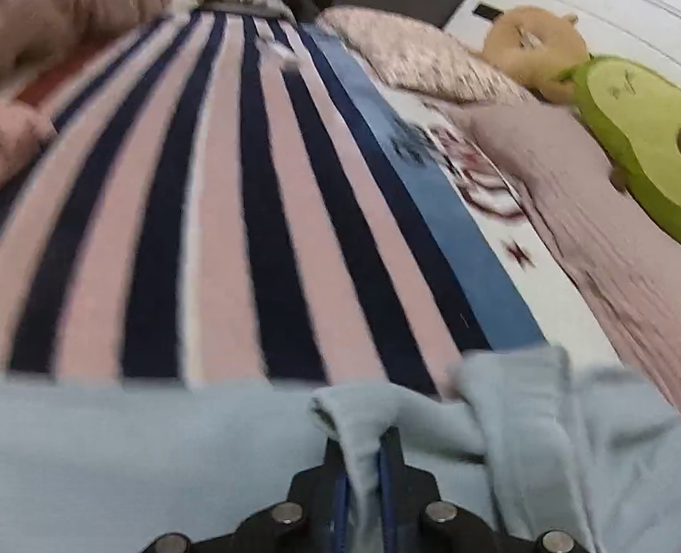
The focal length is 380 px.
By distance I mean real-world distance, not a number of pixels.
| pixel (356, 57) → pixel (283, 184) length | 61 centimeters. |
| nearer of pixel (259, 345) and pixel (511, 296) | Pixel (259, 345). |
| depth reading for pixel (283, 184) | 31 centimeters. |
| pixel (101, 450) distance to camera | 11 centimeters. |
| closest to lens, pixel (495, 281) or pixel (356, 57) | Pixel (495, 281). |
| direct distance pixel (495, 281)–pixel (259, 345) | 21 centimeters. |
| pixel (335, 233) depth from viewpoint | 28 centimeters. |
